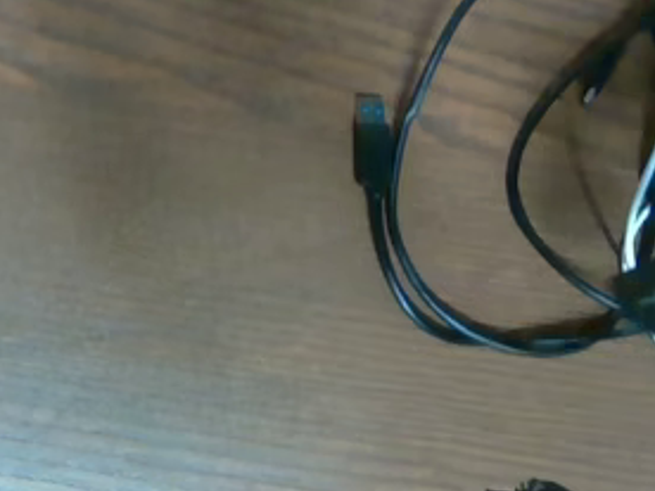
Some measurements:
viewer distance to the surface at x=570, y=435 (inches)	14.1
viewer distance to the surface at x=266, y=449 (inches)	12.5
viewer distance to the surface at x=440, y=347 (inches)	13.6
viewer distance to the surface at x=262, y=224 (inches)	12.9
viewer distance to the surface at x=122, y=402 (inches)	11.9
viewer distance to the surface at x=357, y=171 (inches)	13.5
